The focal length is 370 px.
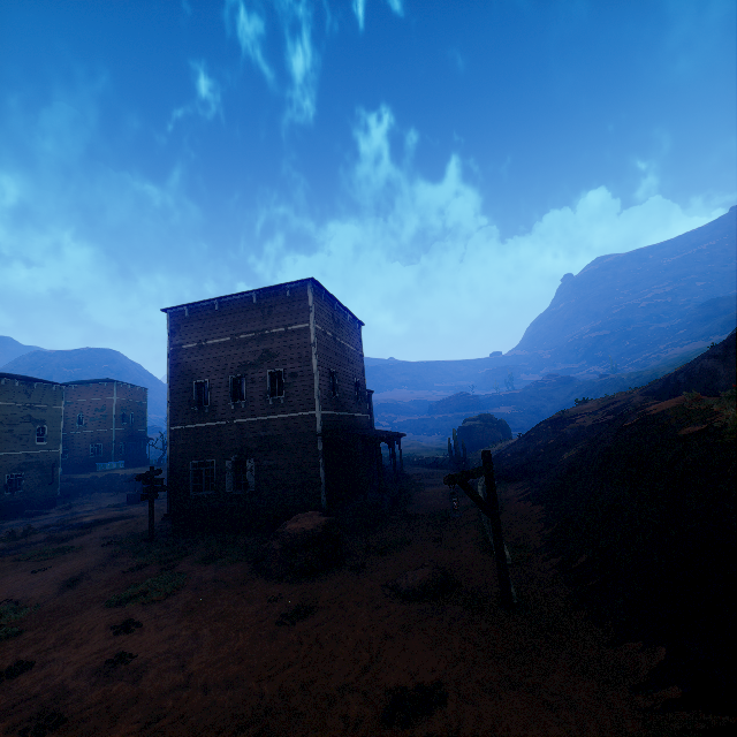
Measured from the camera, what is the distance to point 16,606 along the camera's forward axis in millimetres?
10250

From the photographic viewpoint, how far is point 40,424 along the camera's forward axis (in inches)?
1287

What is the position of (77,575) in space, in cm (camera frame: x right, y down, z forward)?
(-995, 707, 1261)

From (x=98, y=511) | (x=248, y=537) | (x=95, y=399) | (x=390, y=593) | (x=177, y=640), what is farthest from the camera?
(x=95, y=399)

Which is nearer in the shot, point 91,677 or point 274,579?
point 91,677

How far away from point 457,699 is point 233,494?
1381 centimetres

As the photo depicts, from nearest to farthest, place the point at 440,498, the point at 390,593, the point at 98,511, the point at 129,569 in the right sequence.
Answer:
1. the point at 390,593
2. the point at 129,569
3. the point at 440,498
4. the point at 98,511

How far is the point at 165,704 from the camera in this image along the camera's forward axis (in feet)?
18.8

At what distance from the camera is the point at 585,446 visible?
14.2m

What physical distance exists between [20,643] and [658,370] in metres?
82.1

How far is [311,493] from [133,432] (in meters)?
46.2

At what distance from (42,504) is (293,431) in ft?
102

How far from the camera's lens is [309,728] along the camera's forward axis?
16.3 feet

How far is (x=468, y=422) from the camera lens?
5731cm

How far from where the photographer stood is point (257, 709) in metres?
5.43

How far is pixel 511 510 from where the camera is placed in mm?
14766

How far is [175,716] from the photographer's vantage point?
17.8 ft

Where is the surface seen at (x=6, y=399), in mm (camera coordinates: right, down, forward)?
(-29561, 2491, 30078)

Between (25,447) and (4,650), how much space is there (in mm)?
31354

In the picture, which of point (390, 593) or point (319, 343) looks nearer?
point (390, 593)

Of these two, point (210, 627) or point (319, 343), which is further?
point (319, 343)

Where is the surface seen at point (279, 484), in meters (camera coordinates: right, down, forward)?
(-3.91, 5.06, 16.12)

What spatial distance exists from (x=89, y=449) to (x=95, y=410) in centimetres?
485
